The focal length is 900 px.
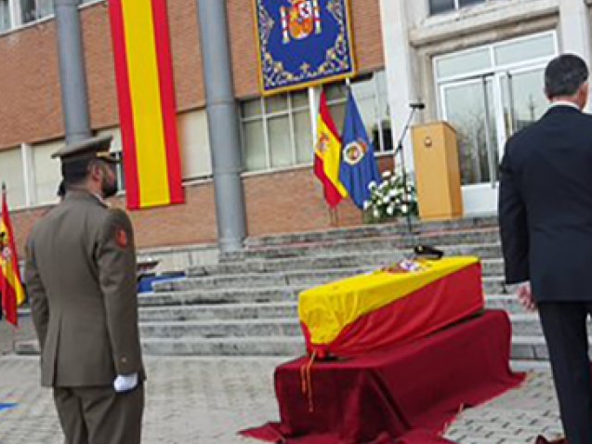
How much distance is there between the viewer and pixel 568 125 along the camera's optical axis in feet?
13.5

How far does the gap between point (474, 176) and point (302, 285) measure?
4.97m

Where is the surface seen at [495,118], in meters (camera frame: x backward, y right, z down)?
(-15.43, 3.46, -1.79)

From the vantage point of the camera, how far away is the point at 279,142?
59.5 ft

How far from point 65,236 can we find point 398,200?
35.5 feet

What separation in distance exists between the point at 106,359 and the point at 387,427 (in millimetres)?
2561

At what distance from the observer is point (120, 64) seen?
66.0 feet

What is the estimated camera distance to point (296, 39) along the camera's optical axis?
56.9 ft

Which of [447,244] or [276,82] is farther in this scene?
[276,82]

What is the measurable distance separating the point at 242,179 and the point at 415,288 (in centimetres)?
1190

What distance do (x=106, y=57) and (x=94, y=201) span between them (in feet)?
56.4

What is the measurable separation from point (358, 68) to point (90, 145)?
12801mm

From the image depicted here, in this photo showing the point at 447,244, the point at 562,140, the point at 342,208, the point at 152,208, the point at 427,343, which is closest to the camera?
the point at 562,140

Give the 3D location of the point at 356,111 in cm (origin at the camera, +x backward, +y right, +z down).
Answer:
(-1558, 105, -193)

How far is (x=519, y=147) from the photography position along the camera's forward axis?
428 cm

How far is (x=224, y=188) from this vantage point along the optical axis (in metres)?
18.3

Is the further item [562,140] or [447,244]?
[447,244]

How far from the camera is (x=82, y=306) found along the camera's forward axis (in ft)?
13.7

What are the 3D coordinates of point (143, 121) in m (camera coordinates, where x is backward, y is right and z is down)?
(-19.84, -3.34, -2.22)

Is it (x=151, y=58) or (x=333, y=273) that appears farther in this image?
(x=151, y=58)

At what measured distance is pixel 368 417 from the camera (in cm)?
603

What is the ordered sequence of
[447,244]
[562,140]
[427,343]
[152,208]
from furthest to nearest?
1. [152,208]
2. [447,244]
3. [427,343]
4. [562,140]

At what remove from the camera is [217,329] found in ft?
38.1
